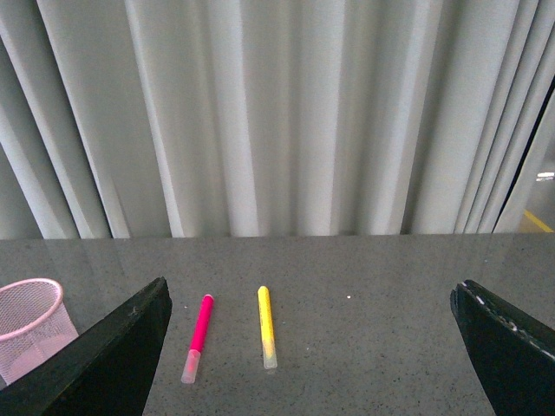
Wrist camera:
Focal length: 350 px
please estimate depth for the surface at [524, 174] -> 58.9 centimetres
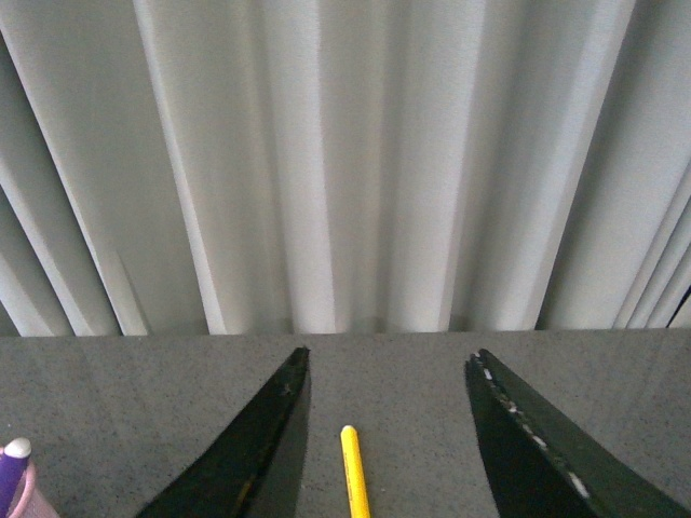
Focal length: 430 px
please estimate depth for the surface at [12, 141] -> 41.7 centimetres
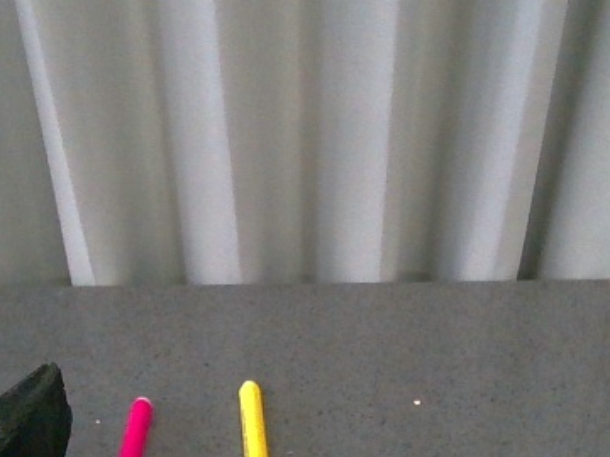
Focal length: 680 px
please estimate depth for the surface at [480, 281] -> 66.3 centimetres
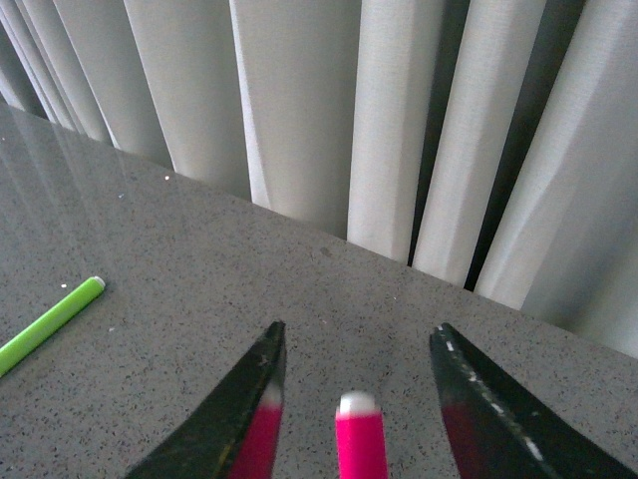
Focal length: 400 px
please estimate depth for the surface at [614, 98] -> 21.4 centimetres
